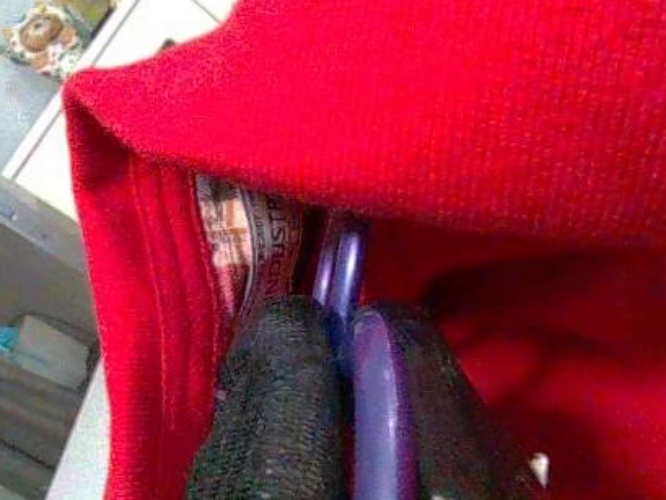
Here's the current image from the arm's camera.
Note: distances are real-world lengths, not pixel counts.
Q1. From point (x=531, y=173), how far is point (x=262, y=183)?
A1. 3.4 cm

Q2. What depth does the camera see point (x=531, y=139) at?
A2. 7.1 cm

Q3. Judge whether point (x=357, y=324) lies more than 3 cm away from the camera.
A3. yes

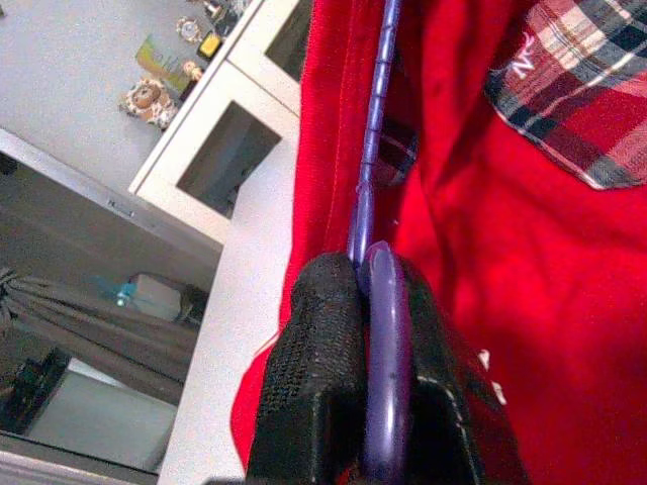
Q4. From point (x=339, y=258), how far is point (x=597, y=231)?
A4. 14.0 cm

Q5. What depth does the camera see point (x=619, y=210) at?
A5. 16.4 cm

Q6. Judge whether point (x=145, y=70) lies more than 300 cm away from the camera.
A6. no

